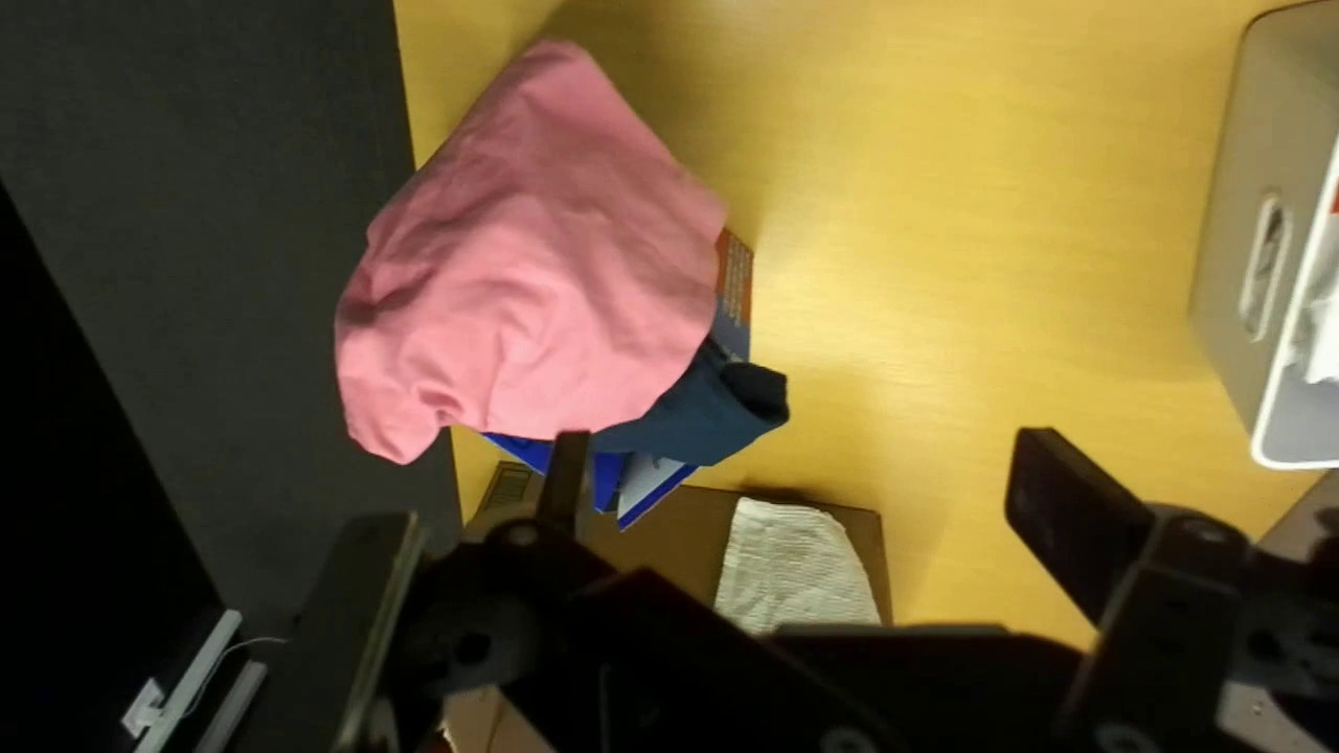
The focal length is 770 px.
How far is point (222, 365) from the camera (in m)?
2.01
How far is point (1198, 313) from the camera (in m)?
0.64
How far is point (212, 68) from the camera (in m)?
1.46
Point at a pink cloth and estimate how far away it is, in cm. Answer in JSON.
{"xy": [527, 301], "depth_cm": 40.1}
